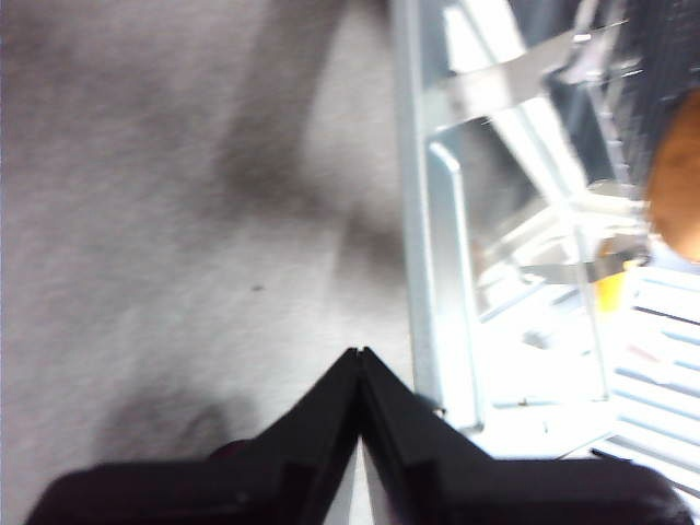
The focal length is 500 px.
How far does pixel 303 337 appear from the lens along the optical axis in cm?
22.1

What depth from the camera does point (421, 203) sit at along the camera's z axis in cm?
13.4

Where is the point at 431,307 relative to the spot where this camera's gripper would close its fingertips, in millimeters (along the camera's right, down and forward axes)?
(18, -18, 4)

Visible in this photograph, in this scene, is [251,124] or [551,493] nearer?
[551,493]

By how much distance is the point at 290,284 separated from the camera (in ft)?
0.684

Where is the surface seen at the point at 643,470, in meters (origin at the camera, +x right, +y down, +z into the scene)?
(0.032, 0.023, 0.055)

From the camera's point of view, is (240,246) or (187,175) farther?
(240,246)

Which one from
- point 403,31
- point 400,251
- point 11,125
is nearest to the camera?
point 11,125

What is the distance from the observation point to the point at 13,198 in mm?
125

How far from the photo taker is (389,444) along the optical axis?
83 millimetres

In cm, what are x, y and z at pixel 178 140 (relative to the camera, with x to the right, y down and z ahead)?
(-5.6, -3.9, 15.6)

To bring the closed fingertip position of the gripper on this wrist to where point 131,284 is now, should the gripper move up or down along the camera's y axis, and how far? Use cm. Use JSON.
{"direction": "up", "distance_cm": 2.3}

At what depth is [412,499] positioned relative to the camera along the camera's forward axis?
6.6 centimetres

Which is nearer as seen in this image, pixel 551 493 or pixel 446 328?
pixel 551 493

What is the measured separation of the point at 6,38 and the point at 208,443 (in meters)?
0.144

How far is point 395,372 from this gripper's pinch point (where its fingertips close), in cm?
17.1

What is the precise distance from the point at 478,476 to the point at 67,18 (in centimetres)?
14.1

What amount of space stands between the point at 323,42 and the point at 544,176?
17.6cm

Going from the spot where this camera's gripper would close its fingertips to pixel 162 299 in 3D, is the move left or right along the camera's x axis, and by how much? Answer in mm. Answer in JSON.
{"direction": "left", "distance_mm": 65}

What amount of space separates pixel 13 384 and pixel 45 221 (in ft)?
0.147

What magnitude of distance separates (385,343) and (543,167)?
145 millimetres

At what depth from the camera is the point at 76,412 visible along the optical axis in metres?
0.149

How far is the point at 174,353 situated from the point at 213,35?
0.105 m

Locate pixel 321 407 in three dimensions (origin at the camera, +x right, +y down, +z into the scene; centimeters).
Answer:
(-0.7, 2.8, 9.6)

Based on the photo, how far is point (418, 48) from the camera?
0.148 meters

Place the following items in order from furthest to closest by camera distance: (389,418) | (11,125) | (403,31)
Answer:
(403,31), (11,125), (389,418)

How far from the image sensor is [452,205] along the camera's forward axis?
15.0 cm
